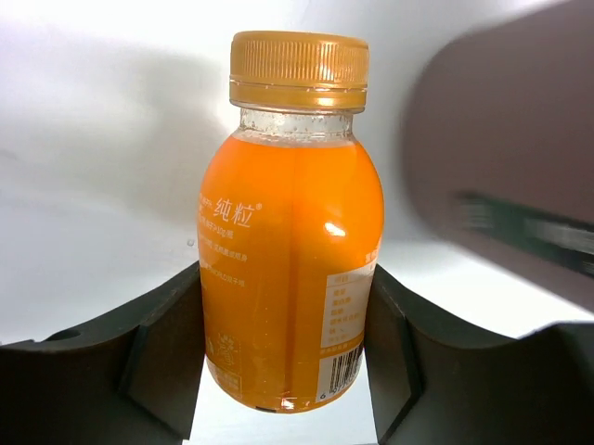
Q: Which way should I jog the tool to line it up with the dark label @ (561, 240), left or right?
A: Right.
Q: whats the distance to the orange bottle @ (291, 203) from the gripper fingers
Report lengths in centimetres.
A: About 6.3 cm.
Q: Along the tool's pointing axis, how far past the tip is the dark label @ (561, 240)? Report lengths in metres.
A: Still 0.009 m.
